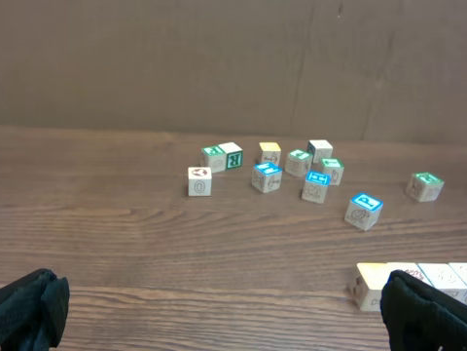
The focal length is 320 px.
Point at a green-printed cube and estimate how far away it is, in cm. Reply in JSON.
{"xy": [332, 166], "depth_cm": 46.0}
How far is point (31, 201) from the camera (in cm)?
40.7
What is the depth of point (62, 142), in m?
0.56
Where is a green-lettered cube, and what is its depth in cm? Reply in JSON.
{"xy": [424, 186], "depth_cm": 43.3}
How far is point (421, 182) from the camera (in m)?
0.44
